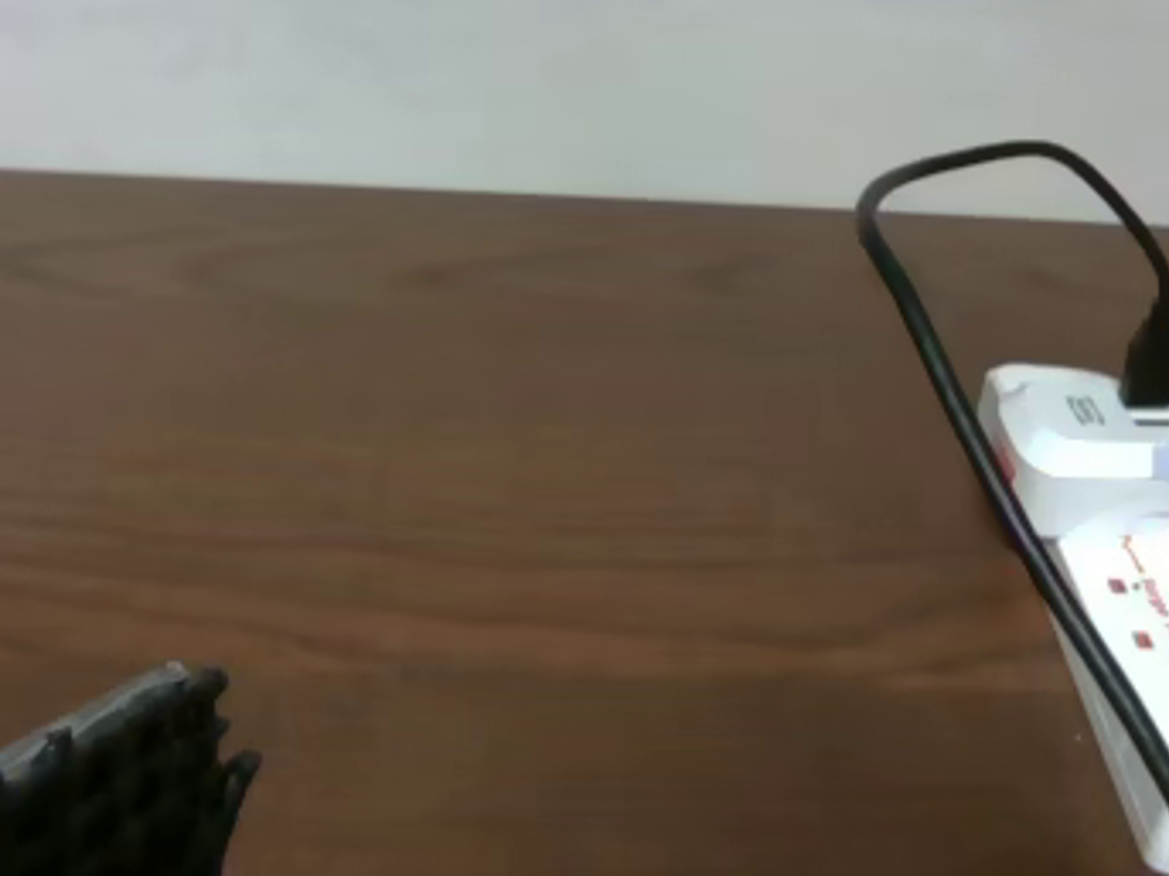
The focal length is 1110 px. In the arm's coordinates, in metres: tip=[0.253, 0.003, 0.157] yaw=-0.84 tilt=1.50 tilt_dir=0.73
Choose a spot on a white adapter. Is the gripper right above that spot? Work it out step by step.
White adapter: pixel (1116, 472)
Going straight down, the gripper lands: below the picture
Error right in the picture ≈ 0.119 m
Error up in the picture ≈ 0.221 m
Picture right, in the arm's axes = (cos(yaw), sin(yaw)) = (cos(-0.84), sin(-0.84)) = (0.667, -0.745)
Picture up, in the arm's axes = (-sin(yaw), cos(yaw)) = (0.745, 0.667)
Move = error right · picture right + error up · picture up = 0.119 · (0.667, -0.745) + 0.221 · (0.745, 0.667) = (0.244, 0.059) m
Goal = tip + move = (0.253, 0.003) + (0.244, 0.059) = (0.497, 0.062) m
Length of the move = √(0.244² + 0.059²) = 0.251 m
Lined up (within 0.02 m)? 0.251 ≥ 0.02, so no
